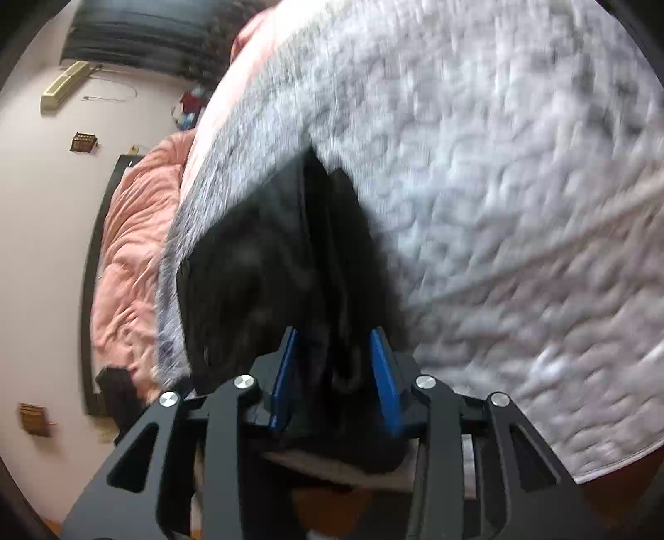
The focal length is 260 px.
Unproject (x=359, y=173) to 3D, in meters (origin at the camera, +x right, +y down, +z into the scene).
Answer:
(0.019, -0.074, 0.183)

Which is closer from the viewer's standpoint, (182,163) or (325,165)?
(325,165)

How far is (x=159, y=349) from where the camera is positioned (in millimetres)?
717

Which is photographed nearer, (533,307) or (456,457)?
(456,457)

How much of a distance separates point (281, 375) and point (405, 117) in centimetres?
17.7

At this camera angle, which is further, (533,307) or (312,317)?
(312,317)

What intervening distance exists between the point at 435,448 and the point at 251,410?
5.4 centimetres

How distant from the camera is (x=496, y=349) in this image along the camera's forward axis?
111mm

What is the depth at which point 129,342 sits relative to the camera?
0.71 m

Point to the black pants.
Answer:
(290,266)

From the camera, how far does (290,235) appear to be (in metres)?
0.17

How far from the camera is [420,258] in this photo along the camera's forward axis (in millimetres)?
145

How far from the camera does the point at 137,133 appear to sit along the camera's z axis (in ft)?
5.21

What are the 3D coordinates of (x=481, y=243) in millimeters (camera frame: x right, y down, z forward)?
(78, -15, 117)

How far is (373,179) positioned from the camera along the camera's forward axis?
17.2 cm

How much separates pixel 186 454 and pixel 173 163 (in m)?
1.58

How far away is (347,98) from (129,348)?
1041 mm

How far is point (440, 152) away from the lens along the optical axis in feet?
0.44
